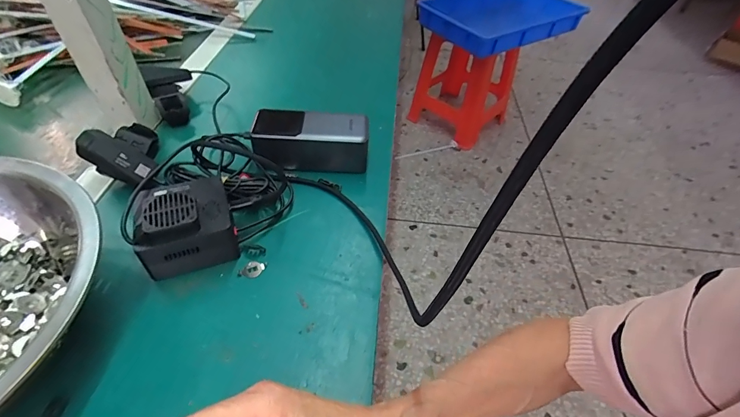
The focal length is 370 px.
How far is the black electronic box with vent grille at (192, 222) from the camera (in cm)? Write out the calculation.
Edges: (132, 240), (232, 216)
True size ≈ 9.4 cm
Size in the image = √((232 − 132)² + (240 − 216)²) = 103 px
Distance = focal length × true size ÷ size in the image = 370 × 9.4 ÷ 103 = 33.8 cm
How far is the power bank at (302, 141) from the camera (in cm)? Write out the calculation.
Edges: (250, 136), (367, 143)
True size ≈ 13.5 cm
Size in the image = √((367 − 250)² + (143 − 136)²) = 117 px
Distance = focal length × true size ÷ size in the image = 370 × 13.5 ÷ 117 = 42.7 cm
